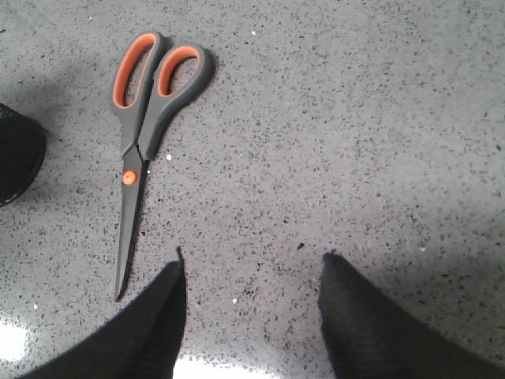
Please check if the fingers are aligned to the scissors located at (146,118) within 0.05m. No.
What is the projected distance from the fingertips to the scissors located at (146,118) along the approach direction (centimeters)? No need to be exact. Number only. 18
